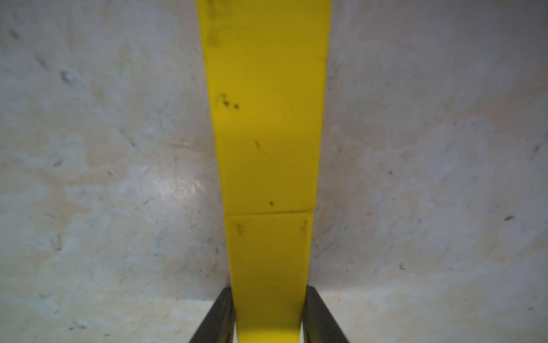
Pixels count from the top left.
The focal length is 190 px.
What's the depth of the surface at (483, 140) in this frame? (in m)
Approx. 0.071 metres
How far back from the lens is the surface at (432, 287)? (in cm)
Approx. 10.2 centimetres
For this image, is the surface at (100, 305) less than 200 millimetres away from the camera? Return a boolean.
True
